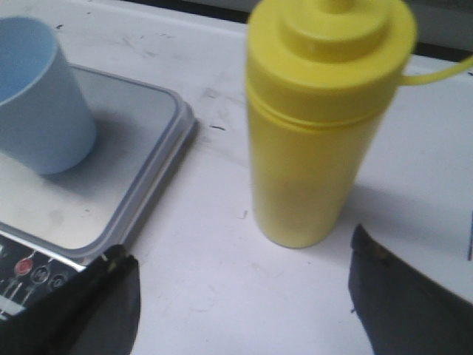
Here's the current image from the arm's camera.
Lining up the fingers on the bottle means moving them three centimetres to the right and six centimetres up.
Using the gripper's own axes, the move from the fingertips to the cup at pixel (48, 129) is eleven centimetres to the left, two centimetres up and eleven centimetres forward.
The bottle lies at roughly twelve centimetres from the camera.
